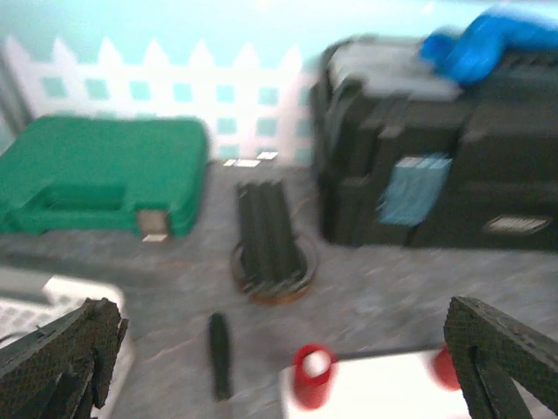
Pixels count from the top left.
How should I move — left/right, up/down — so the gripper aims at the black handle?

7.0 cm to the left, 15.0 cm down

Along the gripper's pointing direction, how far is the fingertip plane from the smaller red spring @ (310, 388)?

approx. 8.4 cm

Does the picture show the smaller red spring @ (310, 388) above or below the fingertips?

below

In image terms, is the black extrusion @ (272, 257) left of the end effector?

yes

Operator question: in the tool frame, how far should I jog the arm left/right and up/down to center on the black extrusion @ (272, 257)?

2.9 cm to the left, 10.8 cm down

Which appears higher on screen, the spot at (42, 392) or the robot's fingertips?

the robot's fingertips

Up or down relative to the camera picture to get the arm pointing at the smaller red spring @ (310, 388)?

down

